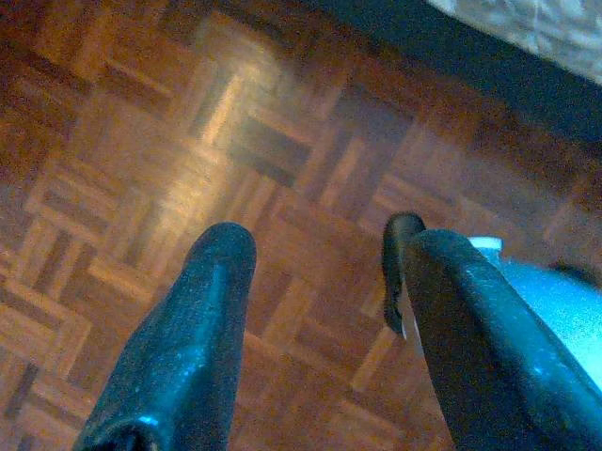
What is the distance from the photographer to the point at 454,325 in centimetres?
7.3

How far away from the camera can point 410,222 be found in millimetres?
617

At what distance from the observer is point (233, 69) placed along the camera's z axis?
62.4 cm

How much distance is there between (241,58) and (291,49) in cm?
8.4

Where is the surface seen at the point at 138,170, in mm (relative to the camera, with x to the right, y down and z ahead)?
(-274, -93, 639)

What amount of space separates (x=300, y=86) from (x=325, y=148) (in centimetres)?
11.0

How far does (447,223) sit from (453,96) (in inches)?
8.27

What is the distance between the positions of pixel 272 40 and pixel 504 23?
358mm

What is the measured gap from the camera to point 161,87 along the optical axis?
0.63 metres

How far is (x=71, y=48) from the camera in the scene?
63.1 cm

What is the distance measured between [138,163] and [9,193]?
242mm

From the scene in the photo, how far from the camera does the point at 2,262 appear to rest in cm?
67.9

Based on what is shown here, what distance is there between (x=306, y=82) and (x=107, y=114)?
33.9 cm

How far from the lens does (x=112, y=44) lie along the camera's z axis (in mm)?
628

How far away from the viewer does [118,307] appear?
0.67 metres

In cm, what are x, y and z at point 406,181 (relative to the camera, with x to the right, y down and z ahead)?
(17.8, -7.2, 63.0)

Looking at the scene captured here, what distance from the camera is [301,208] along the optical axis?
0.64m

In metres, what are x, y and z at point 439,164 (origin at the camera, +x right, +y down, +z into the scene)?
(0.232, -0.101, 0.626)
